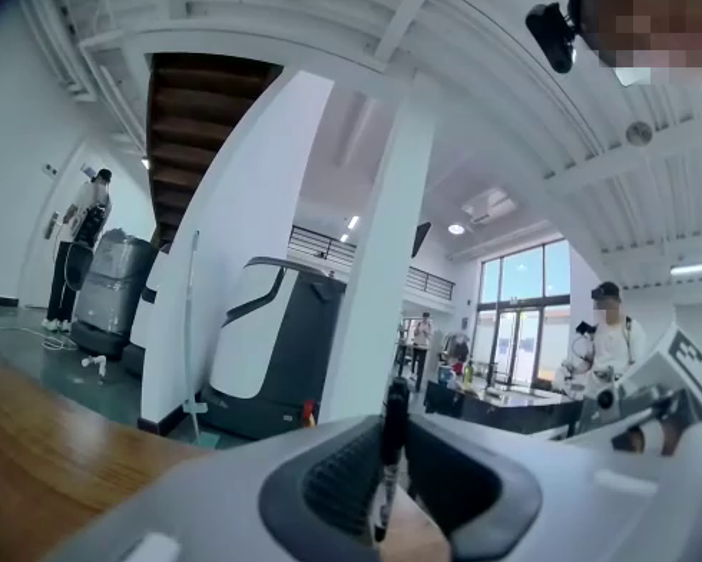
Query: Is it the spot at pixel (517, 240) or the spot at pixel (335, 232) that's closer to the camera?
Result: spot at pixel (517, 240)
Query: Taking the spot at pixel (565, 293) as the closer one, how much farther is the spot at pixel (325, 227)? In metres, please.
Result: 3.46
Query: From the spot at pixel (517, 240), how far is the spot at pixel (546, 156)? In metres, please.
Result: 5.30
Query: From where the camera stands, is the spot at pixel (556, 277) or the spot at pixel (546, 156) closer?
Result: spot at pixel (546, 156)
Query: i need the depth for the spot at pixel (209, 300)
In metres, please.
Result: 1.22
Query: Let me check the distance from the spot at pixel (565, 293) to the spot at pixel (556, 277). In metres, please.
Result: 0.55
